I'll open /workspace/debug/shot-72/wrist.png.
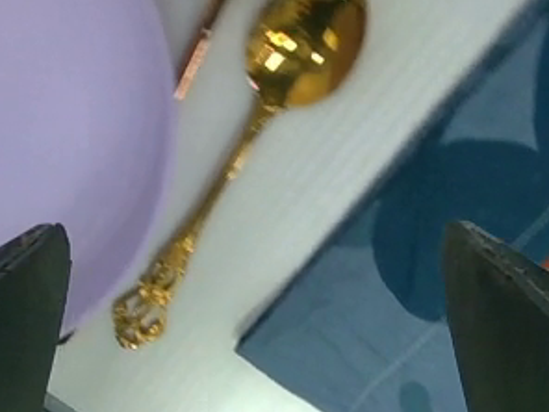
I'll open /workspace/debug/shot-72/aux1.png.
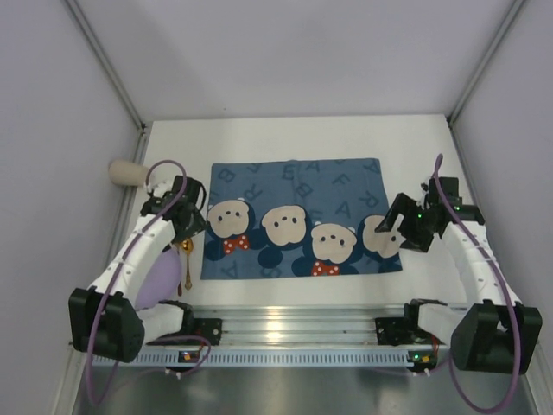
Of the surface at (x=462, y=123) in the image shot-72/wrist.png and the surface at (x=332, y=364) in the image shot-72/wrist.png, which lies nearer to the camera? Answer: surface at (x=462, y=123) in the image shot-72/wrist.png
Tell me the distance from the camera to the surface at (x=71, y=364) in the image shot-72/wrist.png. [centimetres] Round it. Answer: 29
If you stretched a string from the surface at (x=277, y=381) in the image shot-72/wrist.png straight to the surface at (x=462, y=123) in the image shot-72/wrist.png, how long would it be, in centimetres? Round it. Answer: 12
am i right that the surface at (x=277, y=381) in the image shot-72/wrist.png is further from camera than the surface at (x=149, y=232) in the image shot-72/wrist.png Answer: yes
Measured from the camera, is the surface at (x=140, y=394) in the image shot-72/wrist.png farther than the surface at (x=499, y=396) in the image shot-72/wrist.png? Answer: yes
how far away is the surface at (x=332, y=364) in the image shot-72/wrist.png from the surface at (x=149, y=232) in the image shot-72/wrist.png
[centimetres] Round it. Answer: 9
